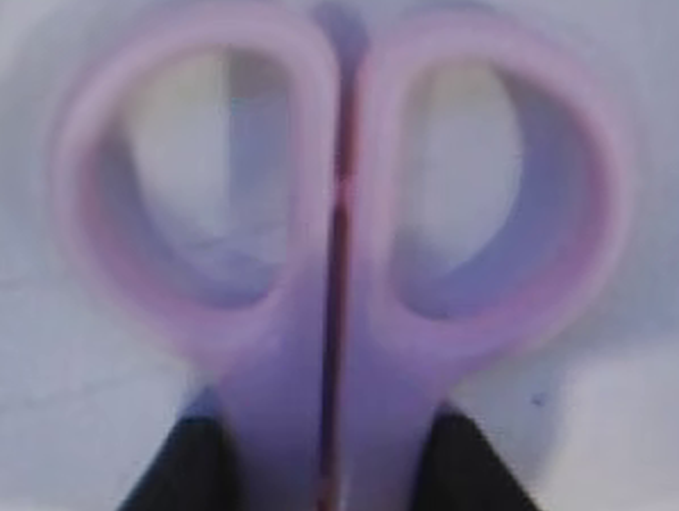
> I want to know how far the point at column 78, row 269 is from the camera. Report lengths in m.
0.109 m
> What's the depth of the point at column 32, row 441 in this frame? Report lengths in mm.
118 mm
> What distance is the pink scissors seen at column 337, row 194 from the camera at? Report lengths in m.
0.104 m
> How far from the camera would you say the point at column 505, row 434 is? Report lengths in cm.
11.9 cm
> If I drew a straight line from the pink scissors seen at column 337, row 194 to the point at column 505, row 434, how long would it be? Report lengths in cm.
3.4 cm
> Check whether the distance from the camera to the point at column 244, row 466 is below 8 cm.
no
